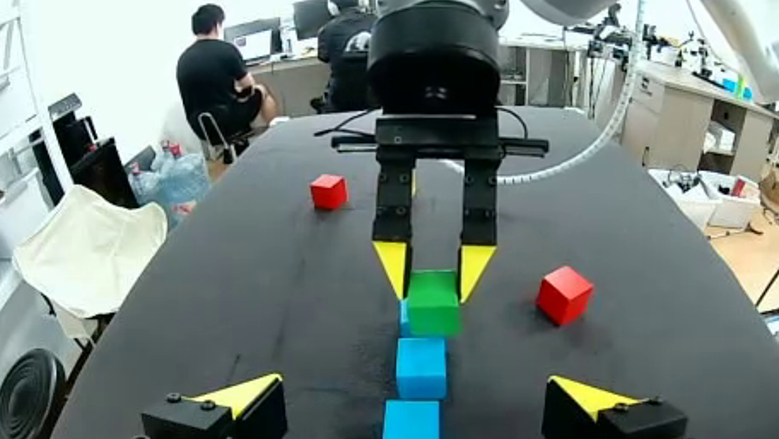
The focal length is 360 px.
- To end up at the red cube at x=564, y=294, should the blue cube at x=414, y=422 be nudged left or right?
= right
- In the robot's view, is the green cube at x=433, y=289 narrower than 10 millimeters? Reply YES or NO.
= NO
- what's the camera-frame offset from the blue cube at x=414, y=422 to the green cube at x=433, y=289 (left/right, up/down, forward/back)? [millimeters]
= 12 to the right, 71 up, 39 forward
